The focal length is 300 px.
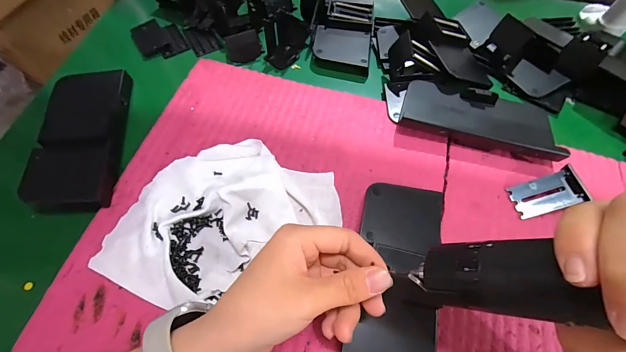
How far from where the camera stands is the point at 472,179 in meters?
0.31

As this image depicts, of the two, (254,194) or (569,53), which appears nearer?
(254,194)

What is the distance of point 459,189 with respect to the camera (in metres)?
0.31

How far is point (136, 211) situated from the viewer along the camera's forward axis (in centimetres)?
28.3

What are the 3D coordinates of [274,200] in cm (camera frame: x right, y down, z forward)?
(-3.6, 2.3, 28.5)

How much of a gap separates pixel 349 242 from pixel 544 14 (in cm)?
49.0

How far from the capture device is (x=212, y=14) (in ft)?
1.33

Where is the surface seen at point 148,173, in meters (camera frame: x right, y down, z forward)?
(-0.164, -0.002, 0.301)

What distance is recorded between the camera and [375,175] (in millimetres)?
309

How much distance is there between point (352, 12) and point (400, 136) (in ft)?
0.61

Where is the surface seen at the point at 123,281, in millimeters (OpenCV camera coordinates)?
(-162, 90, 258)

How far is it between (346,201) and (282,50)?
221mm

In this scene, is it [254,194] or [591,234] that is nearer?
[591,234]

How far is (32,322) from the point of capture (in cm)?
24.3

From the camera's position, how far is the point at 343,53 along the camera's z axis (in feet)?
1.23

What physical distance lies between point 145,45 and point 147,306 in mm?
309

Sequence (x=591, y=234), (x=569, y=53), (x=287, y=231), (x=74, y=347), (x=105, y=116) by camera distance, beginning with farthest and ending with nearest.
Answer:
(x=569, y=53), (x=105, y=116), (x=74, y=347), (x=287, y=231), (x=591, y=234)

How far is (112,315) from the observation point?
0.818ft

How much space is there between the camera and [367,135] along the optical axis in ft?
1.09

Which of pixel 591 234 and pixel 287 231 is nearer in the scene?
pixel 591 234

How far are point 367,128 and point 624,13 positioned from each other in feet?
1.22

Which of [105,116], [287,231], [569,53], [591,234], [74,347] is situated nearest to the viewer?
[591,234]

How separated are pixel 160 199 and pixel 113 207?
46 mm
